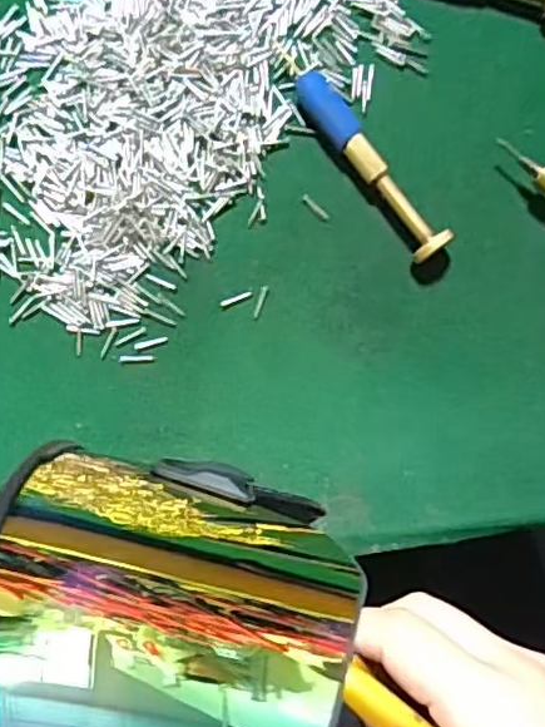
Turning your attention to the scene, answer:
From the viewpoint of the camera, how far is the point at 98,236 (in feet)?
0.878

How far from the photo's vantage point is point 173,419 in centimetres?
26.7

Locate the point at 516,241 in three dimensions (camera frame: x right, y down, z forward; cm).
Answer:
(9.0, -4.5, 28.2)

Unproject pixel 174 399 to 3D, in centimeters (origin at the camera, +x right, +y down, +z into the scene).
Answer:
(-3.5, 1.3, 26.8)

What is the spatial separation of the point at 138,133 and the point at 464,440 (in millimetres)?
163

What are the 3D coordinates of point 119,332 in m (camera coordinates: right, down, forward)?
(-0.055, -0.011, 0.268)

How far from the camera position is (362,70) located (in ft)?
0.929

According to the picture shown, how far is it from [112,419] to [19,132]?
108 mm

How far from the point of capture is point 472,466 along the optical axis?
10.76 inches

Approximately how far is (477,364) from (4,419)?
17.3 centimetres

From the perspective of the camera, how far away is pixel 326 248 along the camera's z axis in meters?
0.278

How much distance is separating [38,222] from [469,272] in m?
0.158

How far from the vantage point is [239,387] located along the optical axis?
27.1cm

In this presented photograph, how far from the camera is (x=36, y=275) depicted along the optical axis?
0.266 m

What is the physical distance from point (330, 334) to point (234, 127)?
0.272 ft

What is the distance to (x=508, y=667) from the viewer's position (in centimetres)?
21.6

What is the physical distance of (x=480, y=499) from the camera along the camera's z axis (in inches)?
10.71

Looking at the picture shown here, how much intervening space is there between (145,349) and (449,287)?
114 mm
